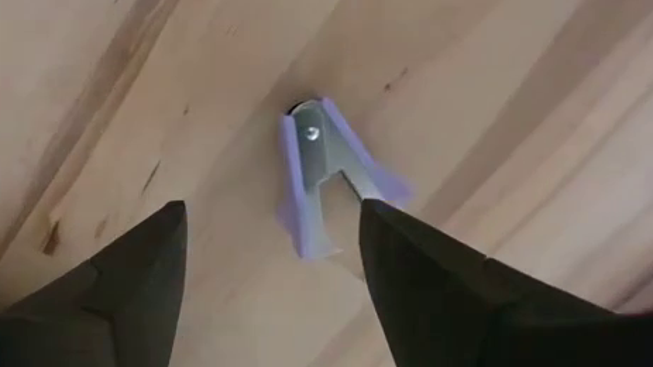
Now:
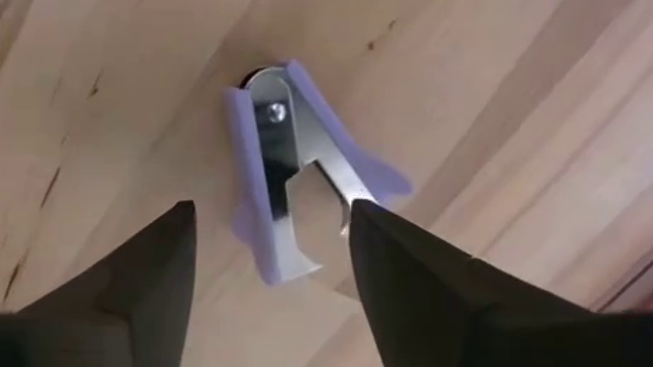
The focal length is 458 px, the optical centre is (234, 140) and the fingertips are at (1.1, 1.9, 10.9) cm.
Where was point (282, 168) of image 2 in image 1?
[315, 174]
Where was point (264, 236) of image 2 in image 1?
[300, 223]
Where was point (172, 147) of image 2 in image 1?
[236, 154]
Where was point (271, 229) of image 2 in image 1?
[305, 218]
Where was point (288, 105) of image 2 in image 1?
[321, 128]
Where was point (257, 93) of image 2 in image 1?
[299, 119]
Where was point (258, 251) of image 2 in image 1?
[295, 235]
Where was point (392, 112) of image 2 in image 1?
[405, 137]
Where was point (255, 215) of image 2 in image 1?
[294, 207]
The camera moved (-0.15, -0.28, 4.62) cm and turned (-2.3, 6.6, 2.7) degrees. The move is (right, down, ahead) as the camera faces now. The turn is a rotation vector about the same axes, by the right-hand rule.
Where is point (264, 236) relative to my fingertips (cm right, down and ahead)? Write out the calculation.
Same point in image 1: (300, 223)
Lens distortion: small
Without the rotation = (300, 223) rotated by (2.3, -6.6, -2.7) degrees = (250, 201)
Shift in y = 201 - 236 = -35 px
Pixels from centre = 201 - 140 = 61 px
Depth = (focal length * move down - pixels from centre * move ahead) / shift = (458 * (-0.28) - 61 * 4.62) / (-35) = (-128.24 - 281.82) / (-35) = -410.06 / (-35) = 11.7 cm
Right of the camera = (x - centre x) * depth / focal length = (264 - 234) * 11.7 / 458 = 0.8 cm
Down from the camera = (y - centre y) * depth / focal length = (236 - 140) * 11.7 / 458 = 2.5 cm
From the fingertips = (right, down, depth) - fingertips = (0.8, 2.5, 11.7) - (1.1, 1.9, 10.9) = (-0.3, 0.6, 0.8) cm
Between the fingers? maybe
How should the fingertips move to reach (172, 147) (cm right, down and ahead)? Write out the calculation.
Same point in image 1: (236, 154)
Lens distortion: small, but the parallax is too slight for a reliable depth
Depth: about 12.3 cm
Right of the camera = (x - centre x) * depth / focal length = (172 - 234) * 12.3 / 458 = -1.7 cm
Down from the camera = (y - centre y) * depth / focal length = (147 - 140) * 12.3 / 458 = 0.2 cm
From the fingertips = (right, down, depth) - fingertips = (-1.7, 0.2, 12.3) - (1.1, 1.9, 10.9) = (-2.8, -1.7, 1.4) cm
Between the fingers? no
